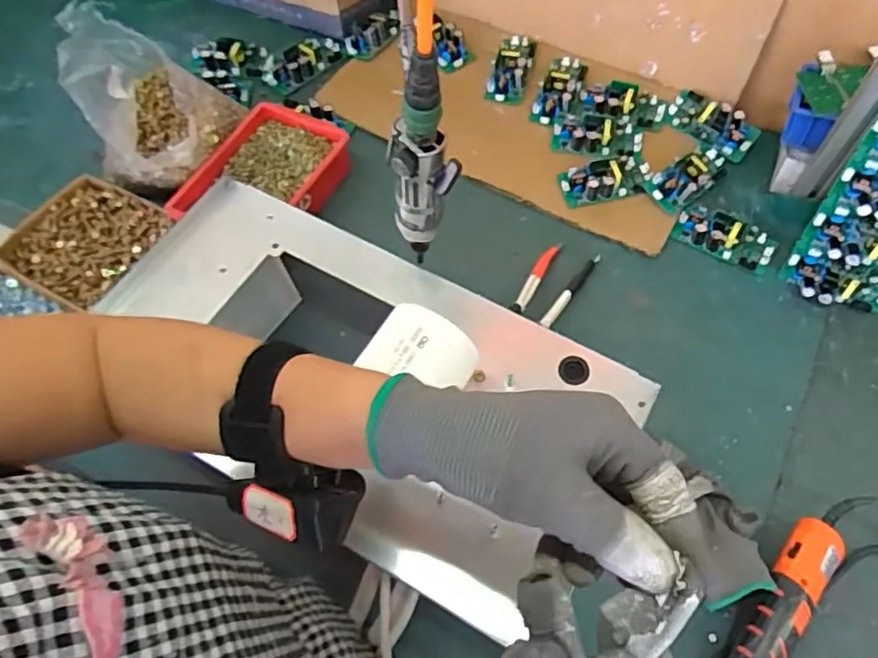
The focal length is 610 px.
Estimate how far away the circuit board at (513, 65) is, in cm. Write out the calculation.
Edges: (520, 35), (500, 103)
Physical size ≈ 9.9 cm
Size in pixels = √((520 − 500)² + (103 − 35)²) = 71 px
Distance from the camera = focal length × physical size ÷ size in pixels = 610 × 9.9 ÷ 71 = 85.1 cm
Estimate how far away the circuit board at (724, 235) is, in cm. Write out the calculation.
Edges: (679, 214), (773, 258)
Physical size ≈ 12.4 cm
Size in pixels = √((773 − 679)² + (258 − 214)²) = 104 px
Distance from the camera = focal length × physical size ÷ size in pixels = 610 × 12.4 ÷ 104 = 72.7 cm
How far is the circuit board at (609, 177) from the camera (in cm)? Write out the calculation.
Edges: (559, 188), (650, 170)
Physical size ≈ 11.6 cm
Size in pixels = √((650 − 559)² + (188 − 170)²) = 93 px
Distance from the camera = focal length × physical size ÷ size in pixels = 610 × 11.6 ÷ 93 = 76.1 cm
